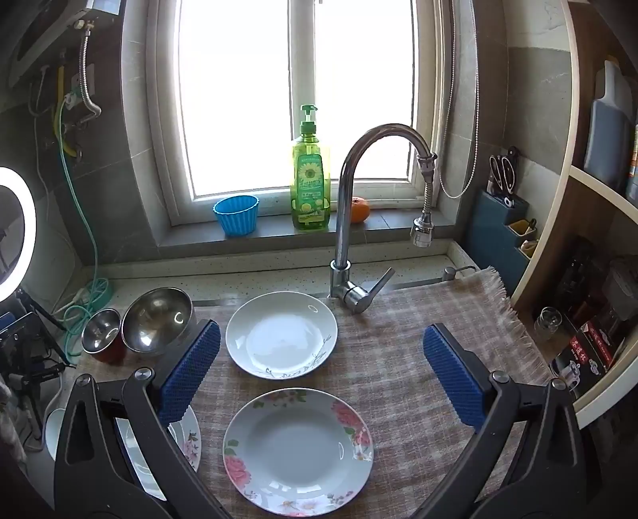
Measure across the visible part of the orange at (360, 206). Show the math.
Physical span ≈ 6.0 cm
Edges: (360, 197), (360, 222)
Span in the image = 222 - 197 = 25 px
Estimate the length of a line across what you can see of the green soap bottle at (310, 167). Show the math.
Physical span ≈ 7.6 cm
Edges: (293, 167), (329, 167)
Span in the image = 329 - 293 = 36 px
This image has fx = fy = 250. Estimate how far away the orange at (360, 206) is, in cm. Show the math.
Depth = focal length * physical span / span in the image = 250 * 6.0 / 25 = 60.0 cm
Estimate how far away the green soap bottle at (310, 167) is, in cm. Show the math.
Depth = focal length * physical span / span in the image = 250 * 7.6 / 36 = 52.8 cm
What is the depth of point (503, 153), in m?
0.467
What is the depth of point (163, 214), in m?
0.573
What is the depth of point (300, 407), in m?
0.278
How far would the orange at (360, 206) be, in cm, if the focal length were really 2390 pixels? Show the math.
Depth = focal length * physical span / span in the image = 2390 * 6.0 / 25 = 573.6 cm
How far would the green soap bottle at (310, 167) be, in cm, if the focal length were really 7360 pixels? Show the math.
Depth = focal length * physical span / span in the image = 7360 * 7.6 / 36 = 1553.8 cm
